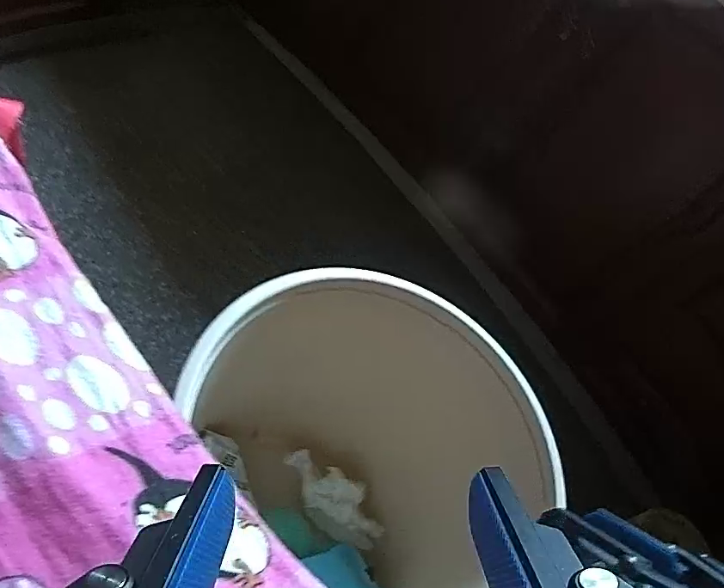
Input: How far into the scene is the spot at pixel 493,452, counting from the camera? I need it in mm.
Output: About 392 mm.
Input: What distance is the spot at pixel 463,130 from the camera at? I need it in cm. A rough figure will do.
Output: Depth: 101 cm.
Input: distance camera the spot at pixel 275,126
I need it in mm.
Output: Its depth is about 1153 mm.
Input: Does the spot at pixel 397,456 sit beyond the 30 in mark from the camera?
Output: no
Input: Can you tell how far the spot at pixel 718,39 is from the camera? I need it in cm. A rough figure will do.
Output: 61 cm.
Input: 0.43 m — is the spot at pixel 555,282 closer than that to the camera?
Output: no
